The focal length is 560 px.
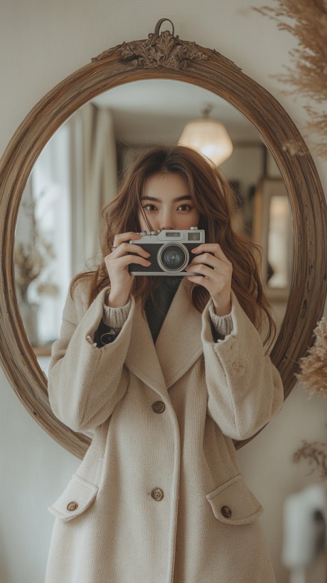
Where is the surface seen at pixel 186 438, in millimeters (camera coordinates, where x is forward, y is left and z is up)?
(1111, -46, -294)

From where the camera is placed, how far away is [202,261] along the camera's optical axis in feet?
3.51

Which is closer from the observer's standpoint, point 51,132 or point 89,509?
point 89,509

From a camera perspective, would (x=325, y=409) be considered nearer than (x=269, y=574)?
No

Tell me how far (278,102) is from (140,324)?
2.17ft

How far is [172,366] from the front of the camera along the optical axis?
3.79 ft

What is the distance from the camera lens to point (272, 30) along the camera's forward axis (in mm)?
1390

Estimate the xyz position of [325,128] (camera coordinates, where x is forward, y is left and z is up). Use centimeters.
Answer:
(99, -29, 29)

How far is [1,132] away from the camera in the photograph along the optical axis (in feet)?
4.66

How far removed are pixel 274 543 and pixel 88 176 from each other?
1044 millimetres

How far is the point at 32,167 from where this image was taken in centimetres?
138

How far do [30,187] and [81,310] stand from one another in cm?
37

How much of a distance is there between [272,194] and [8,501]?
1046 mm

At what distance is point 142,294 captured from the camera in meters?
1.21

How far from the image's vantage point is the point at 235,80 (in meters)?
1.35

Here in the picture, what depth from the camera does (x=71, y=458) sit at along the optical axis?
1.44 meters

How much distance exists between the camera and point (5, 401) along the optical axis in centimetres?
145

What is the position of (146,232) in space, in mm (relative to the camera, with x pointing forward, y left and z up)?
(1095, 34, 115)

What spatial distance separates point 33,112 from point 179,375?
0.75m

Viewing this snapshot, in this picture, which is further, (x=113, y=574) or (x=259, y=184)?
(x=259, y=184)

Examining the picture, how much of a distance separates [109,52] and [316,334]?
0.84 m
